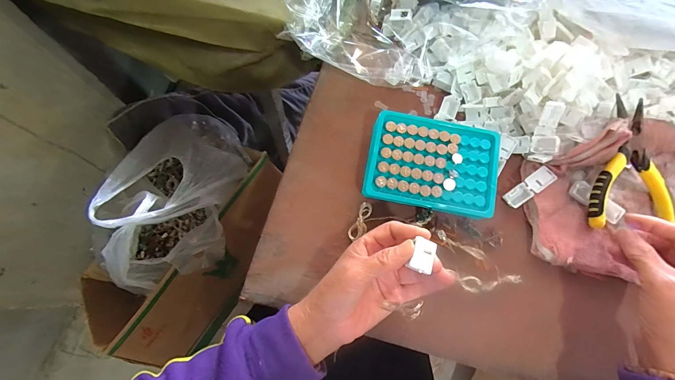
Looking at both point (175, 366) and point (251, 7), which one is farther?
point (251, 7)

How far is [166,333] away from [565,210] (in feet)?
2.07

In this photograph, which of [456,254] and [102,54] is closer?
[456,254]

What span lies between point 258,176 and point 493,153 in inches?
16.98

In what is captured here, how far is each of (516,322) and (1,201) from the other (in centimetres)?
72.0

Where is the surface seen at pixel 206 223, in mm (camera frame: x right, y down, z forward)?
(-227, 58, 536)

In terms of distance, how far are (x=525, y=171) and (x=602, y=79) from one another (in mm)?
131

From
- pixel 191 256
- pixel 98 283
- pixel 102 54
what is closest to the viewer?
pixel 191 256

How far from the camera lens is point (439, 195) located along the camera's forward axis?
0.32 meters

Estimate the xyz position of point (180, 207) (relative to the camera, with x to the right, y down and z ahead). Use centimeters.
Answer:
(-20.9, 2.4, 41.5)

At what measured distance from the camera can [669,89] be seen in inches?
15.26

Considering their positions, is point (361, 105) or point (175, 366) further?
point (361, 105)

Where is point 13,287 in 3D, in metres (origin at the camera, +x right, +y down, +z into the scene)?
(-0.581, 0.175, 0.556)

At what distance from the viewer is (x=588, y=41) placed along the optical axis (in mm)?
355

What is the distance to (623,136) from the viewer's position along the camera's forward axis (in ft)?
0.97

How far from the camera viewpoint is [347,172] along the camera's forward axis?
1.208ft

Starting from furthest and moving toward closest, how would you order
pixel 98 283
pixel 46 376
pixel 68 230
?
pixel 46 376, pixel 98 283, pixel 68 230

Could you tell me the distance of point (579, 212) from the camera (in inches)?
13.50

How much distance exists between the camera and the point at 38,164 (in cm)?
54.8

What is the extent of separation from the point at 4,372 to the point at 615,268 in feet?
4.27

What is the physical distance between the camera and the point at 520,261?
1.080ft

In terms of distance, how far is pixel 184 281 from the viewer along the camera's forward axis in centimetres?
54.0

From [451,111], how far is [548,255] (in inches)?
7.58
